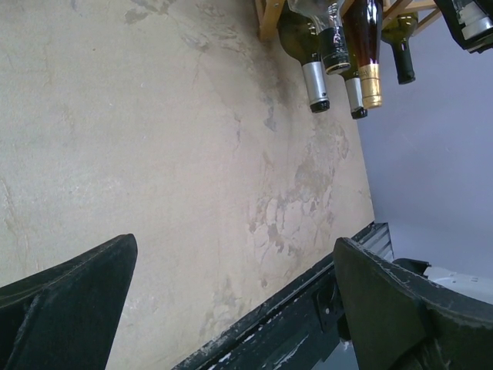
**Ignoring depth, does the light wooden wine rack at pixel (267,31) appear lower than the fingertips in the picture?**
No.

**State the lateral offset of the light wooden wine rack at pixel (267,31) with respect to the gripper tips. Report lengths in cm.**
About 3.3 centimeters to the right, I think.

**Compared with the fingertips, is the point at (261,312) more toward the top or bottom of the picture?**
The point at (261,312) is closer to the bottom edge than the fingertips.

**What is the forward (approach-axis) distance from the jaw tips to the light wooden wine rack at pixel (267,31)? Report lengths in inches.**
17.1 inches forward.

